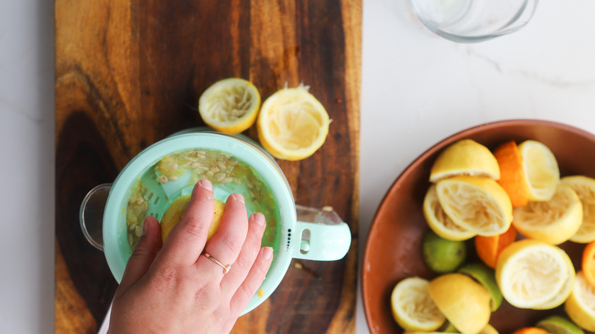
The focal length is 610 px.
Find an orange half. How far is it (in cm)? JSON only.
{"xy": [512, 173], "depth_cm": 49.3}
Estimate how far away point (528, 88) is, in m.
0.551
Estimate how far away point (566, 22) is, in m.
0.551
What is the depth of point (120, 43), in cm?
50.5
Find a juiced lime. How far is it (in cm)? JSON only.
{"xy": [484, 281], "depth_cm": 50.0}
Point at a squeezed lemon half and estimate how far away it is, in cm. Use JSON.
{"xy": [535, 274], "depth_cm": 50.9}
